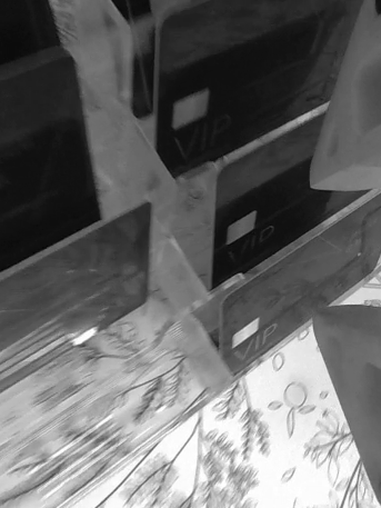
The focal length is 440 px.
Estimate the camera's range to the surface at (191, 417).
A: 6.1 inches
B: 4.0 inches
A

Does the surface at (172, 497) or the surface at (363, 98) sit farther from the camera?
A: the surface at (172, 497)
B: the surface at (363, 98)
A

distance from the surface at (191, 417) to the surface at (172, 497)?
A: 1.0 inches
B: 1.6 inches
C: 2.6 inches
A

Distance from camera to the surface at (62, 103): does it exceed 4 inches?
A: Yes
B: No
B

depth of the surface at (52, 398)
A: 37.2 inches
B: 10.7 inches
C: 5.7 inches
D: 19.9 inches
C

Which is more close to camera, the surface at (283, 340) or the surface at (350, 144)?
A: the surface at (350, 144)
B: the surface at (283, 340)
A

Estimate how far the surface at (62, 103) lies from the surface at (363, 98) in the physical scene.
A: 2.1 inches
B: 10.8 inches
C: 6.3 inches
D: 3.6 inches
A

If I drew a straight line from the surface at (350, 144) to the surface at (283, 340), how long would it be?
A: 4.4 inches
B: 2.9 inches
A

